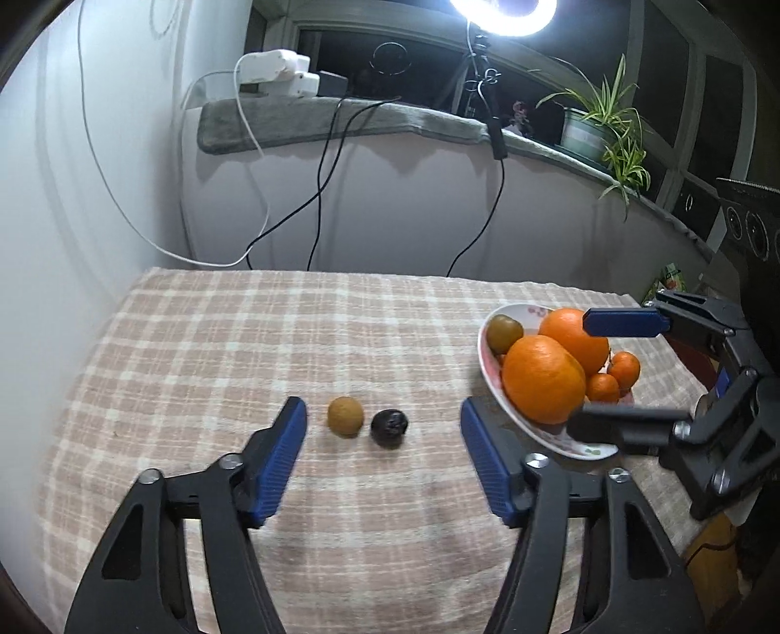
Taking min over x of the image's centre point and the plate located at column 529, row 315, which would be picked, the centre or the object? the centre
A card covers exactly one half of the image, left or right. Which half must it be if the part of the plate located at column 529, row 315 is hidden? right
